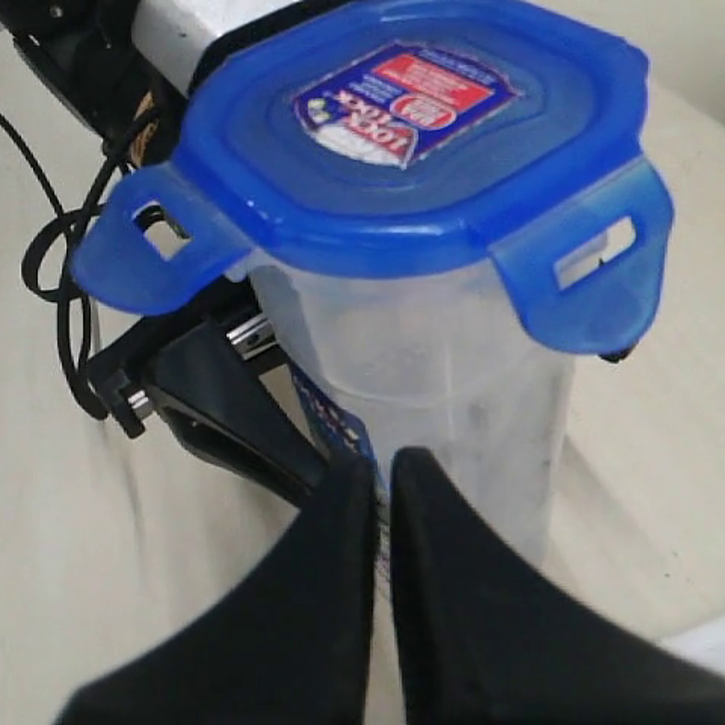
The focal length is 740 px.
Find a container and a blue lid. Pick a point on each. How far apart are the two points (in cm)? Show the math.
Container: pixel (416, 169), depth ≈ 12.6 cm
Blue lid: pixel (388, 139), depth ≈ 13.4 cm
Offset across the image ≈ 0.8 cm
Depth offset = 13.4 - 12.6 = 0.8 cm
Distance = √(offset across the image² + depth offset²) = √(0.8² + 0.8²) = 1.1 cm
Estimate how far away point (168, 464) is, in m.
0.311
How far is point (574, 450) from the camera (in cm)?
29.1
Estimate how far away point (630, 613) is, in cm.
24.6
